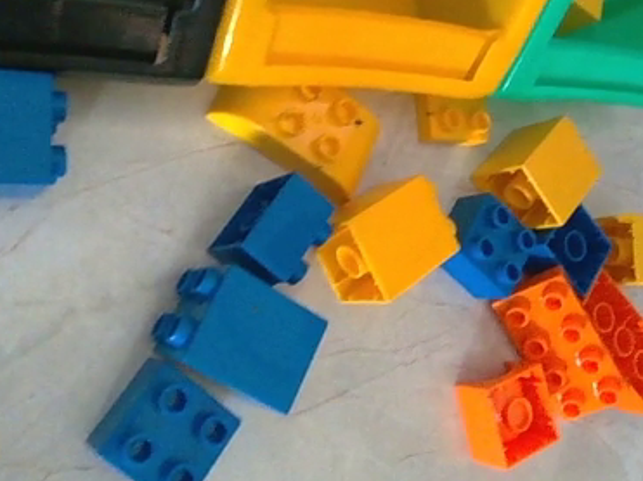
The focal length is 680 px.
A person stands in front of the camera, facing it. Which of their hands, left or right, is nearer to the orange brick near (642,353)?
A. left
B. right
A.
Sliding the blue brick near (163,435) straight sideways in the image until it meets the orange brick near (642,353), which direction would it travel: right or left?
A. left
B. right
B.
